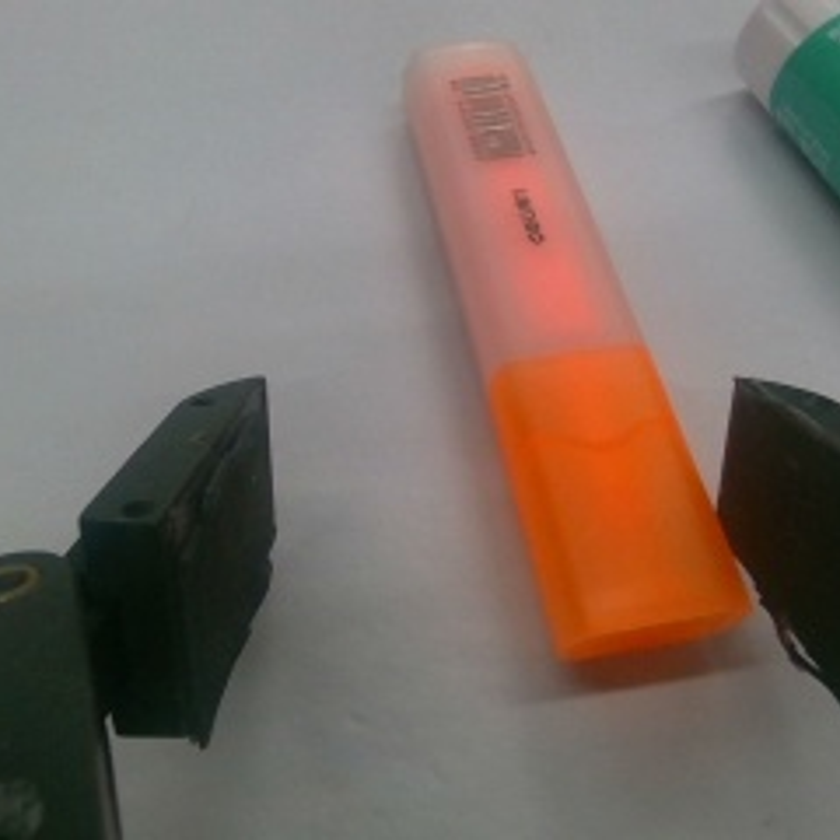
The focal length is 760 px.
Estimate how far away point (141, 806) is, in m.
0.095
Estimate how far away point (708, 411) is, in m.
0.122
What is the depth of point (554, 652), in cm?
10.3
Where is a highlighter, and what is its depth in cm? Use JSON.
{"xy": [628, 547], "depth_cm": 9.4}
